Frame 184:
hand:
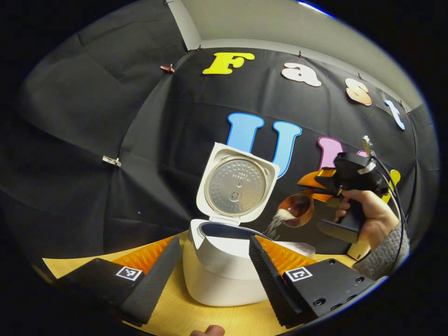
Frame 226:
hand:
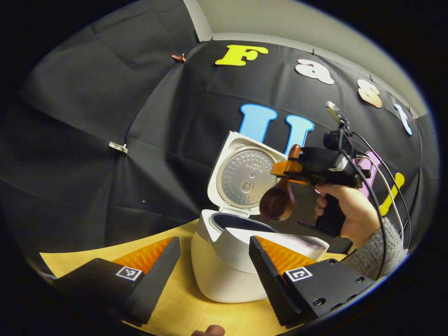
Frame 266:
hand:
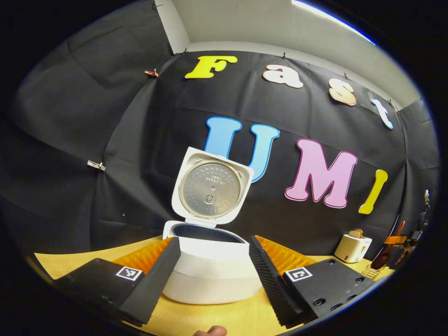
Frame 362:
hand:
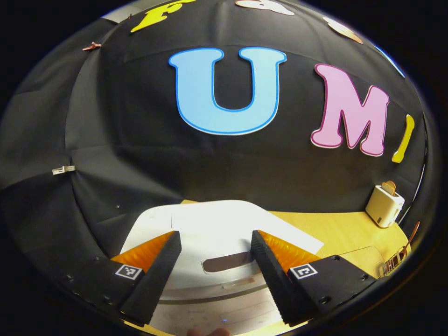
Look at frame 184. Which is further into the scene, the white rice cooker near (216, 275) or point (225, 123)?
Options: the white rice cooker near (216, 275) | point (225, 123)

point (225, 123)

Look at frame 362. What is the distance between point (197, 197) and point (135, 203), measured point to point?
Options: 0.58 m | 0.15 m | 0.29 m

0.29 m

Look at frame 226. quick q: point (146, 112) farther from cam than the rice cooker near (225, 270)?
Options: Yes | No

Yes

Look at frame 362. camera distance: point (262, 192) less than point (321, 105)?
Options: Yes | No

No

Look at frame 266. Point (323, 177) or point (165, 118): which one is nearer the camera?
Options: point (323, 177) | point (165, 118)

point (323, 177)

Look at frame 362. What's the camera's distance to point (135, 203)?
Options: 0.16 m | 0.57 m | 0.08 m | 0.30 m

0.57 m

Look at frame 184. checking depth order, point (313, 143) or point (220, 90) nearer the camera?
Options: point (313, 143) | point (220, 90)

point (313, 143)

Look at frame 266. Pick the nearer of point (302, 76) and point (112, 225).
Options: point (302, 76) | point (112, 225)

point (112, 225)

